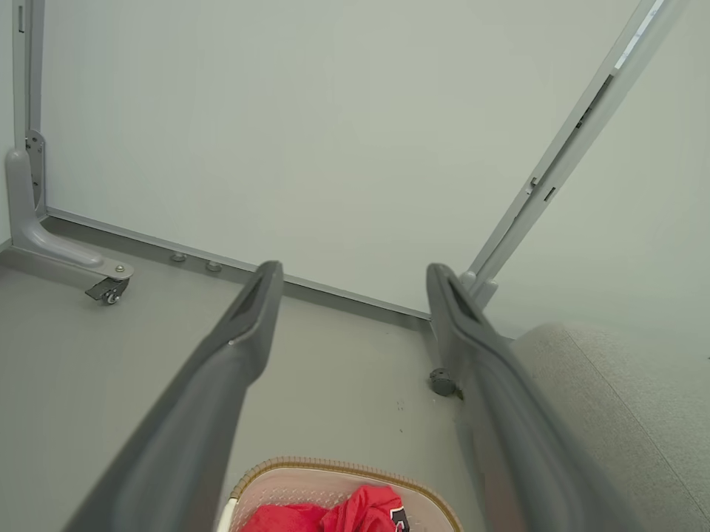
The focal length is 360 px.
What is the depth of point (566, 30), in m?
0.63
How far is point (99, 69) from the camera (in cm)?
60.6
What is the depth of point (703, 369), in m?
0.61
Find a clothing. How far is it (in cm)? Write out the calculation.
Pixel: (370, 512)
Edge pixels: (257, 508), (403, 508)
Apparent size = 403 - 257 = 146 px
Actual size: about 18.3 cm
Distance = focal length * actual size / apparent size = 360 * 18.3 / 146 = 45.1 cm
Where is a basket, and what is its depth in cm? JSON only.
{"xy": [288, 481], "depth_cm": 44.4}
